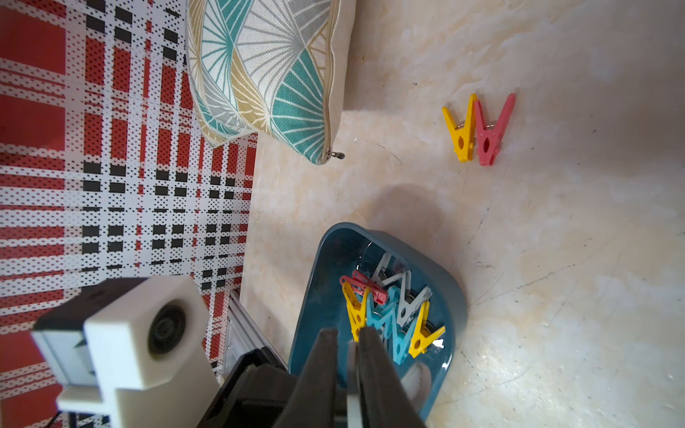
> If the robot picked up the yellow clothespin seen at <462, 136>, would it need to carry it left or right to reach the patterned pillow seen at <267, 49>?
left
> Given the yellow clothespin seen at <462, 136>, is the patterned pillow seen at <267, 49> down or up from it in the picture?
up
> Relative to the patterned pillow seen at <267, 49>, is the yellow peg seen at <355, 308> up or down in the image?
down
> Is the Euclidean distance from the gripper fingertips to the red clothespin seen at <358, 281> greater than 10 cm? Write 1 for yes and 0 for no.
1
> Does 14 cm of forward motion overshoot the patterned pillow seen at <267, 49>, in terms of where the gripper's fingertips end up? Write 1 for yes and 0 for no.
0
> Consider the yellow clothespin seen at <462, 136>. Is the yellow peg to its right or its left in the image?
left
